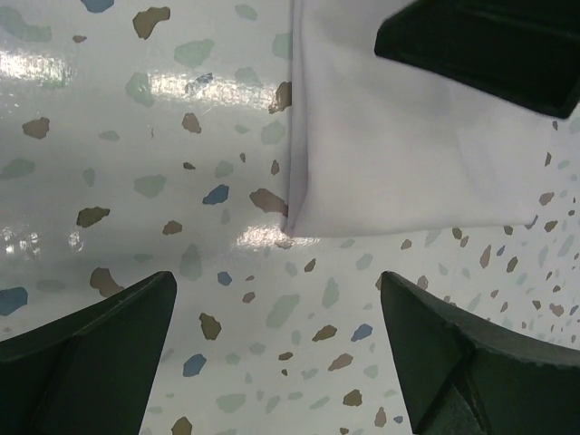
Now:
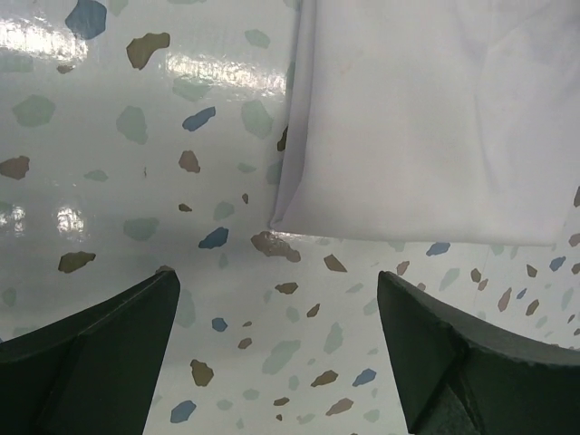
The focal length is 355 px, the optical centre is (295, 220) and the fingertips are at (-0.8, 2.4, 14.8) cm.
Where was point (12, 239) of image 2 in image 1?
[35, 196]
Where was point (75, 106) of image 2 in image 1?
[89, 72]
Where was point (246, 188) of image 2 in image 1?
[243, 148]
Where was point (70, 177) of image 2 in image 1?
[86, 137]
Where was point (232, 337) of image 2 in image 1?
[237, 291]
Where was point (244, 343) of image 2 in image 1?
[248, 296]
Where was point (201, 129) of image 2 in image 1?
[201, 94]
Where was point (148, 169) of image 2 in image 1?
[154, 130]
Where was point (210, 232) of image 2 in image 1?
[212, 189]
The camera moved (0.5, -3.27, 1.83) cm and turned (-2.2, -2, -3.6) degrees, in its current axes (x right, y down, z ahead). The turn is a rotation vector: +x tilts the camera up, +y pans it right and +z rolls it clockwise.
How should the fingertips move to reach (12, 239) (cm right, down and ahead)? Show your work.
Same point in image 1: (35, 196)
Lens distortion: small
With the camera's turn undone = (35, 196) rotated by (2.2, 2, 3.6) degrees = (55, 167)
Disparity in y = 167 - 239 = -72 px
Pixels from centre = 167 - 220 = -53 px
Depth = (focal length · move down - pixels from centre · move ahead) / disparity = (355 · (-3.27) - (-53) · 1.83) / (-72) = (-1160.85 - (-96.99)) / (-72) = -1063.86 / (-72) = 14.8 cm
Right of the camera ≈ -12.0 cm
Down from the camera ≈ 0.8 cm
From the fingertips = (right, down, depth) - fingertips = (-12.0, 0.8, 14.8) - (-0.8, 2.4, 14.8) = (-11.2, -1.6, 0.0) cm
Would closing now pinch that exact spot? no
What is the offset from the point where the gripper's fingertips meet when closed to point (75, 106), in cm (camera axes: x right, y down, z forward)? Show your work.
Same point in image 1: (89, 72)
Lens distortion: small
With the camera's turn undone = (89, 72) rotated by (2.2, 2, 3.6) degrees = (112, 46)
Disparity in y = 46 - 106 = -60 px
Pixels from centre = 46 - 220 = -174 px
Depth = (focal length · move down - pixels from centre · move ahead) / disparity = (355 · (-3.27) - (-174) · 1.83) / (-60) = (-1160.85 - (-318.42)) / (-60) = -842.43 / (-60) = 14.0 cm
Right of the camera ≈ -8.8 cm
Down from the camera ≈ -4.6 cm
From the fingertips = (right, down, depth) - fingertips = (-8.8, -4.6, 14.0) - (-0.8, 2.4, 14.8) = (-8.0, -7.0, -0.8) cm
Would closing now pinch that exact spot? no
